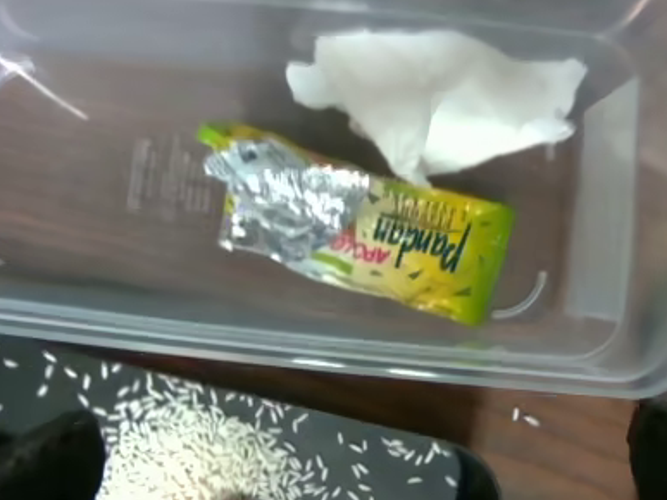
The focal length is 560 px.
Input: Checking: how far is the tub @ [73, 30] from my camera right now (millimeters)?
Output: 263 millimeters
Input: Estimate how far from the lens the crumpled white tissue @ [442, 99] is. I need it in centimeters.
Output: 21.0 centimeters
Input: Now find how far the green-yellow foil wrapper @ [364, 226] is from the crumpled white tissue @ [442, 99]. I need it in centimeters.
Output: 6.5 centimeters
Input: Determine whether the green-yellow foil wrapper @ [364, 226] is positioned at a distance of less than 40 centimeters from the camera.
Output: yes
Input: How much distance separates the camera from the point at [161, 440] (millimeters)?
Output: 267 millimeters
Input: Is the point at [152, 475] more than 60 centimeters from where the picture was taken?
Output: no
